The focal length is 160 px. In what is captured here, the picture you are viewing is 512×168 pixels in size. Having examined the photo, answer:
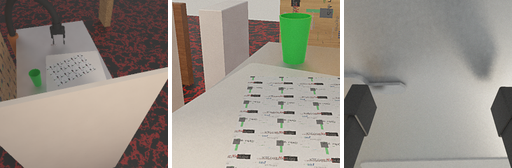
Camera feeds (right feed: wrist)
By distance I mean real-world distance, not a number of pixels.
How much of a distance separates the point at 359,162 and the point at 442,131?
13.0cm

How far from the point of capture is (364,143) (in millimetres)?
171

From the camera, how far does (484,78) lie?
100 millimetres

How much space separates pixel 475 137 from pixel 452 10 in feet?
0.399

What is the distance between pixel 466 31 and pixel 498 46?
0.020 m

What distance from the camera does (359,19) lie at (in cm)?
8.0

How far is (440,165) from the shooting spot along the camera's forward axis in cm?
19.9

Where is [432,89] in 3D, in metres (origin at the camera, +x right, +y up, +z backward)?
(0.003, -0.003, -0.110)

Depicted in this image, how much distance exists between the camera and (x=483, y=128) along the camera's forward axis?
0.141 metres

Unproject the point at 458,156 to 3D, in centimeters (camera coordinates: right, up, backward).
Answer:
(3.6, -8.5, -18.4)

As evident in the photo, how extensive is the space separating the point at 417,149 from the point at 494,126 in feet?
0.281

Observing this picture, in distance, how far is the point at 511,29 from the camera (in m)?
0.078

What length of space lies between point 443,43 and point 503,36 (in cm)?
3.2

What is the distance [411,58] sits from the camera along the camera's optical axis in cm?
9.4

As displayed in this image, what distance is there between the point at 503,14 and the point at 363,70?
85 mm

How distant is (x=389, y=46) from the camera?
8.9 cm

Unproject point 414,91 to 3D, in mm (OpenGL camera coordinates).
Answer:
(-9, -5, -113)

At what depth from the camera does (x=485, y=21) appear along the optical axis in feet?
0.249
